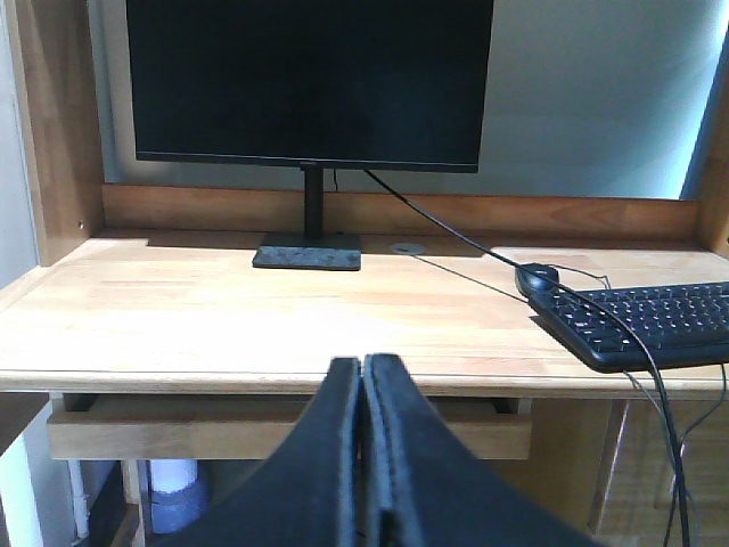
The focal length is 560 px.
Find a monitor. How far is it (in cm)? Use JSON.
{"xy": [309, 80], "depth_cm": 86.3}
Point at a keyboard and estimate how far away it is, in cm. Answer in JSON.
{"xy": [649, 325], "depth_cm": 69.3}
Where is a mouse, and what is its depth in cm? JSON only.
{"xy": [535, 277], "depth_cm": 83.5}
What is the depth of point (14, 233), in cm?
82.5
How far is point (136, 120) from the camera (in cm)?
86.9
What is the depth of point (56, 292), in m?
0.765
